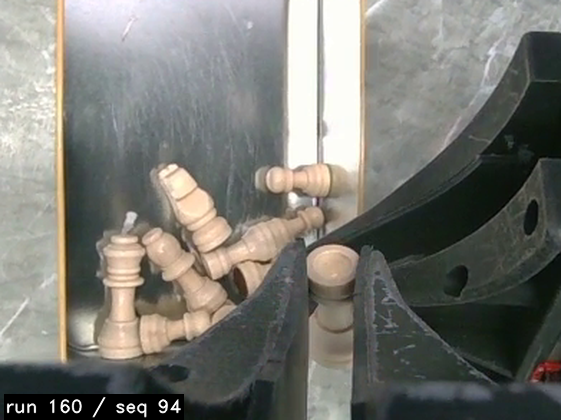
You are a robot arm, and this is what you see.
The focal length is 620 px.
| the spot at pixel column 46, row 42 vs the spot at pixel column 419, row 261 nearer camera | spot at pixel column 419, row 261 |
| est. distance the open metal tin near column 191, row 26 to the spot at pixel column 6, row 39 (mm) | 72 |
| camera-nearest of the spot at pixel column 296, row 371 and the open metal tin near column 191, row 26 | spot at pixel column 296, row 371 |
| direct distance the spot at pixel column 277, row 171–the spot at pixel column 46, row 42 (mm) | 107 |
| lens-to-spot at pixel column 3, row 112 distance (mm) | 256 |
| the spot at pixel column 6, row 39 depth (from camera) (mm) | 255 |
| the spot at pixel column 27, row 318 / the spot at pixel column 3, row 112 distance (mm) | 82 |
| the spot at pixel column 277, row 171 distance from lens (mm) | 283 |
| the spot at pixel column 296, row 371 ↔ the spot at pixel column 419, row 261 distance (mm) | 81 |
